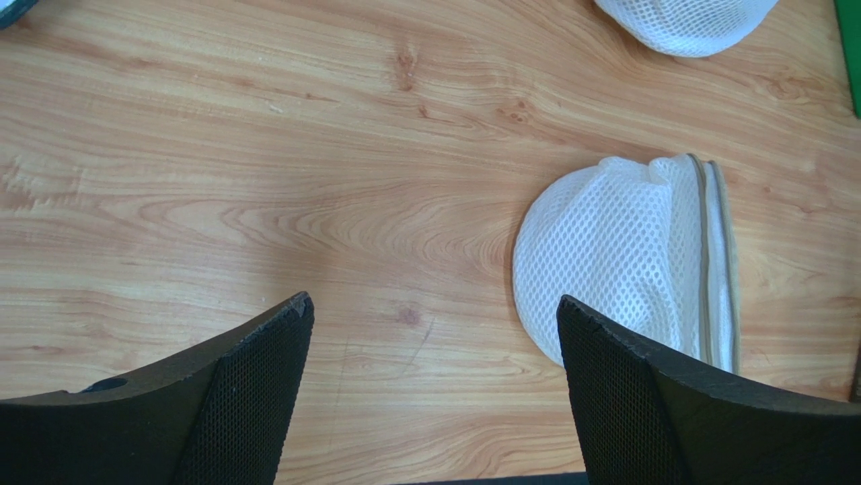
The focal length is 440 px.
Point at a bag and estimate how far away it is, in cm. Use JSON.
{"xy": [626, 244], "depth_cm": 27.4}
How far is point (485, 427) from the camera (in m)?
0.320
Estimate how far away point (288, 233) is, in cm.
27.3
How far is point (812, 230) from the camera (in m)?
0.439
